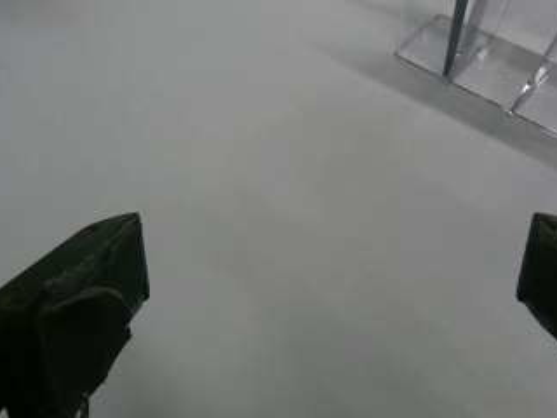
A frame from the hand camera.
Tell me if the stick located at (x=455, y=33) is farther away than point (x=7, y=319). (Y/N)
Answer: Y
